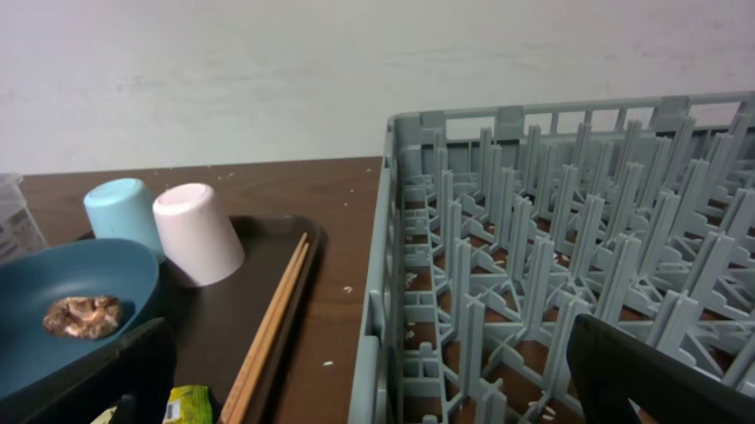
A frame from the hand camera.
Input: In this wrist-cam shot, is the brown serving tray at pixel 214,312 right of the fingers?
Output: No
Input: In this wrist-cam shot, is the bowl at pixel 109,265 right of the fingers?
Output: No
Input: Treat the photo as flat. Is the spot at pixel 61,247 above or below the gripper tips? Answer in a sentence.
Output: The spot at pixel 61,247 appears above the gripper tips in the photo.
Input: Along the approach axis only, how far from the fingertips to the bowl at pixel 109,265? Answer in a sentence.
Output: Along where the gripper points, the separation between its tips and the bowl at pixel 109,265 is 0.238 metres.
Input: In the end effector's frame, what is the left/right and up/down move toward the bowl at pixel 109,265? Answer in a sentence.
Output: The gripper should go 0.258 metres to the left and 0.130 metres down.
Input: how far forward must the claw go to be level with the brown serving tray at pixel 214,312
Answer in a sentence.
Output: Along the tool axis, the brown serving tray at pixel 214,312 sits beyond the tool tip by 0.200 metres.
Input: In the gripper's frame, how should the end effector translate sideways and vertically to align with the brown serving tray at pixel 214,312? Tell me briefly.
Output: You'd move 0.145 metres to the left and 0.154 metres down.
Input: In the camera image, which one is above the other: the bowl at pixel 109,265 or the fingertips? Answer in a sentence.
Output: The bowl at pixel 109,265 appears above the fingertips in the camera image.
